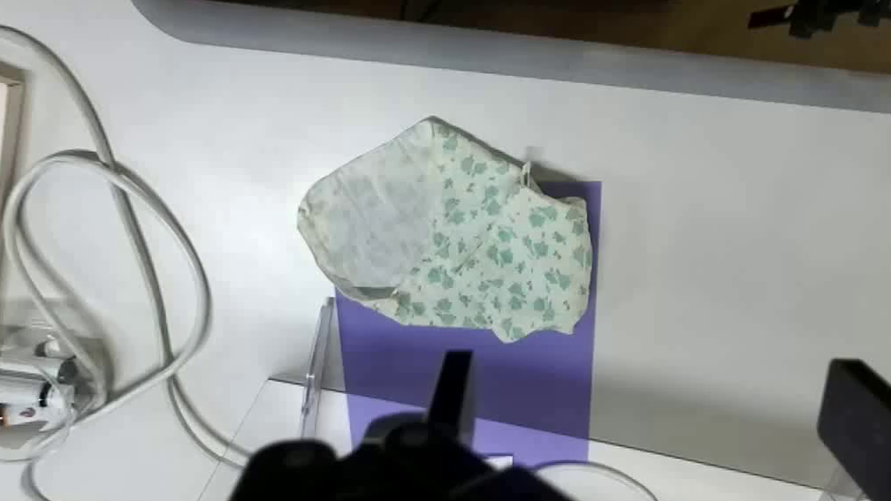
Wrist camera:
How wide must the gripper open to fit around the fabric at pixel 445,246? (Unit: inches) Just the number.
7.4
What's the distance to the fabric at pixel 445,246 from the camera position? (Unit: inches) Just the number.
24.3
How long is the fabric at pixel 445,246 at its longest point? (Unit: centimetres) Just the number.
26.6
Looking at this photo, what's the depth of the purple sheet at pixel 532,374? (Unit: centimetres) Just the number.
68.7
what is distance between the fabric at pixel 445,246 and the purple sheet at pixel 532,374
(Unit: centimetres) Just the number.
16.8
